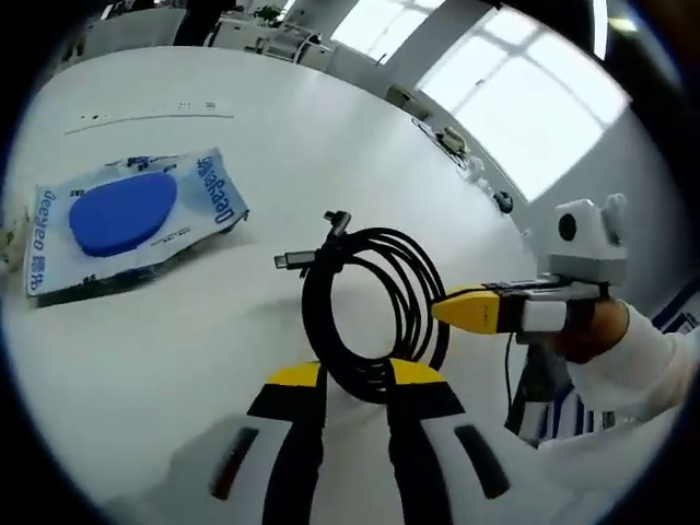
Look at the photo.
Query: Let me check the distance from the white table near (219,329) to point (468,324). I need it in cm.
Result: 16.2 cm or so.
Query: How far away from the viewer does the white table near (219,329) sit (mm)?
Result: Maybe 125 mm.
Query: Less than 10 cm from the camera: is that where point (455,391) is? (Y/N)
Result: N
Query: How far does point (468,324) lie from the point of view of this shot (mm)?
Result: Close to 135 mm.
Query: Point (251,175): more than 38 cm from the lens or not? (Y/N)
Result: N
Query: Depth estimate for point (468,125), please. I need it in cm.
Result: That's 180.7 cm.
